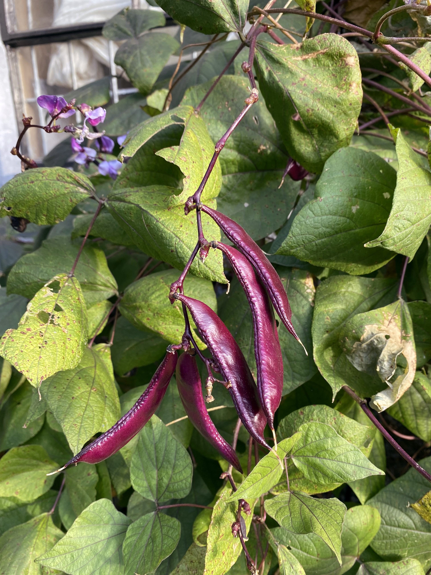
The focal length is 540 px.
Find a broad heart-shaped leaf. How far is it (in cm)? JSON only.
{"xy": [247, 158], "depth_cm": 32.4}
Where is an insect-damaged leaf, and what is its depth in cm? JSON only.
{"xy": [311, 95], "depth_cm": 27.7}
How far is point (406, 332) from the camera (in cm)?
27.4
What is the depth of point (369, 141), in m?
0.334
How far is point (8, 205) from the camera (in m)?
0.299
